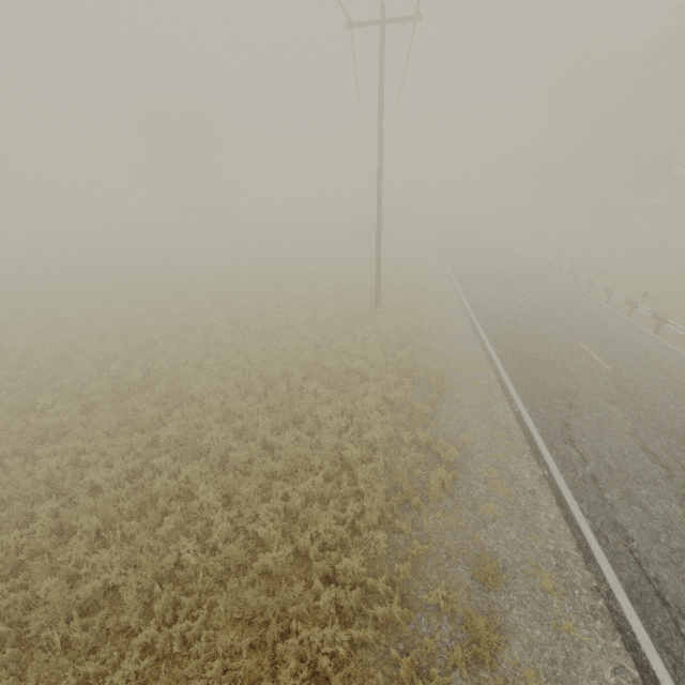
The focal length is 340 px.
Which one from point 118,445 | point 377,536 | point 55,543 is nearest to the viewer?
point 377,536

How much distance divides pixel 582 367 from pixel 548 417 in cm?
376

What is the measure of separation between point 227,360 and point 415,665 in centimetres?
1085

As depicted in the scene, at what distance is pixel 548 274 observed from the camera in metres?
23.8

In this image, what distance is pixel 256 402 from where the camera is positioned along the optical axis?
11.0m

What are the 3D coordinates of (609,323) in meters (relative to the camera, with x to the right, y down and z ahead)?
(12.31, -0.86, 15.79)

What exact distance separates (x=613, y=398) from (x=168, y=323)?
57.6ft

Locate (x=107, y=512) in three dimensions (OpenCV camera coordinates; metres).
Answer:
(-4.95, 3.58, 7.22)

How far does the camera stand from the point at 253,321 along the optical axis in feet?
52.6

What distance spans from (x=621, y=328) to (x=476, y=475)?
12358mm

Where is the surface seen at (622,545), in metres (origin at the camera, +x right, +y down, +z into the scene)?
(5.24, 3.80, 6.42)

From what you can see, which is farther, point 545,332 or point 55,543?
point 545,332

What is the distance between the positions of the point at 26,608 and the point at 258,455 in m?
4.74

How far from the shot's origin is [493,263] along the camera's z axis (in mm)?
26438

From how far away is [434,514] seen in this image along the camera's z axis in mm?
6824

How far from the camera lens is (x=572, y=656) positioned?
5.10 metres

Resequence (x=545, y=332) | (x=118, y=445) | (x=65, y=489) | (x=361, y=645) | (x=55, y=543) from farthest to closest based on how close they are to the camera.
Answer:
1. (x=545, y=332)
2. (x=118, y=445)
3. (x=65, y=489)
4. (x=55, y=543)
5. (x=361, y=645)

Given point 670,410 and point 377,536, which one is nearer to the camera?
point 377,536

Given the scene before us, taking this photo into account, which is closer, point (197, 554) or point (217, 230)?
point (197, 554)

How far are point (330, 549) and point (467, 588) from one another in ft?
8.41

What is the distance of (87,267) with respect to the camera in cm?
2655

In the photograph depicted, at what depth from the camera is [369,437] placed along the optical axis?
29.4ft
